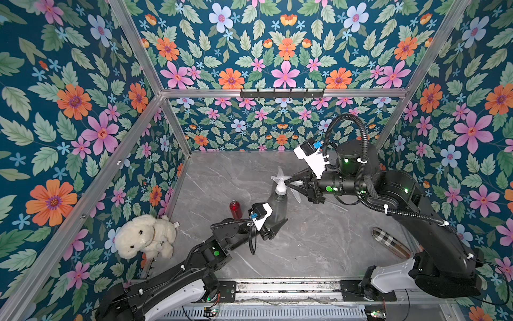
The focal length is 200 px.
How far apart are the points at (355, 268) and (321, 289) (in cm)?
17.2
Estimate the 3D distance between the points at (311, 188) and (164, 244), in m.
0.71
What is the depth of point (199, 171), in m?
1.14
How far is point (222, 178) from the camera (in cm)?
110.7
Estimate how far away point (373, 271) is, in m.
0.66
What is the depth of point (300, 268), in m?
0.81
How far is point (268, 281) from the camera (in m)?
0.78
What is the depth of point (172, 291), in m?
0.49
